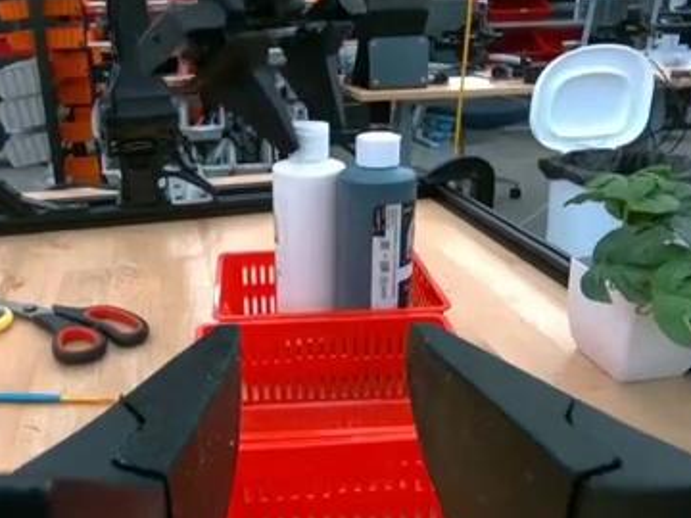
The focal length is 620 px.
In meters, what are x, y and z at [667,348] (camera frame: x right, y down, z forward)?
(0.199, 0.056, 0.419)

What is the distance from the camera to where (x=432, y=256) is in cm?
63.8

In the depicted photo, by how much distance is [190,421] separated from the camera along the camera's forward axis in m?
0.068

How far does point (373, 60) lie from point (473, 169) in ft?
4.996

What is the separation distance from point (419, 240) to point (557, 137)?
5.289 feet

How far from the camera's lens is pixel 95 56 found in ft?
7.600

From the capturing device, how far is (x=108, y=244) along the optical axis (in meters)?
0.651

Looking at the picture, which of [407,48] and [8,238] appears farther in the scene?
[407,48]

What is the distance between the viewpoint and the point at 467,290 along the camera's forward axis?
56.4cm

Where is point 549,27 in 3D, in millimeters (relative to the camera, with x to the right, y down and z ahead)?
(1336, -1539, 4263)

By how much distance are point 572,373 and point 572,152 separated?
6.130 feet

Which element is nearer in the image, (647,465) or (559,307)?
(647,465)

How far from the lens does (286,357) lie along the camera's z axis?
0.380 m

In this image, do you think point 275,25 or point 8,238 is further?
point 8,238

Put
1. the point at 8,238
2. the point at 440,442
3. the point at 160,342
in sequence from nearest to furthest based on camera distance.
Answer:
the point at 440,442, the point at 160,342, the point at 8,238

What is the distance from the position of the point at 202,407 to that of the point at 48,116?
2.707 meters

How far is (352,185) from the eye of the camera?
36.9cm

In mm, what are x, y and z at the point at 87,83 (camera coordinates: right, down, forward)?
(-1046, -712, 2369)

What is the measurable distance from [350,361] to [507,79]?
231.8 cm

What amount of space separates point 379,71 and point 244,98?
1.951 metres

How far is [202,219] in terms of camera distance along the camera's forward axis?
72.9cm

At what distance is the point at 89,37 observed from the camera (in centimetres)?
226.2

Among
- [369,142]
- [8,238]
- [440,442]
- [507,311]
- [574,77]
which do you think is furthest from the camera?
[574,77]
